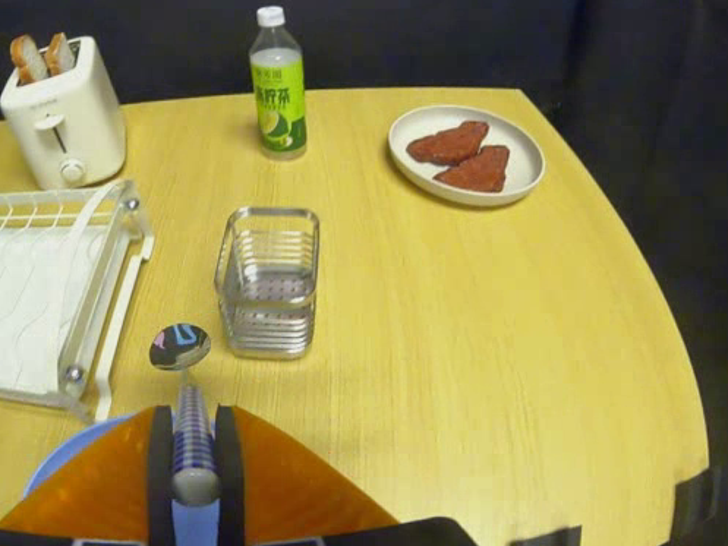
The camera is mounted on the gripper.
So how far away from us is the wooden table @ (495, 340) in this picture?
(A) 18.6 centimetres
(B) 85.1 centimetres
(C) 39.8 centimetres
C
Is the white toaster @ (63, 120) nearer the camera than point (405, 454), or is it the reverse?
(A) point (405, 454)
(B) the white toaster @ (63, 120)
A
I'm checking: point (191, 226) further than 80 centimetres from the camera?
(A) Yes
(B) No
B
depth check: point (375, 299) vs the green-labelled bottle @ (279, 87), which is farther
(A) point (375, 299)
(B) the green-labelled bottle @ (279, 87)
B
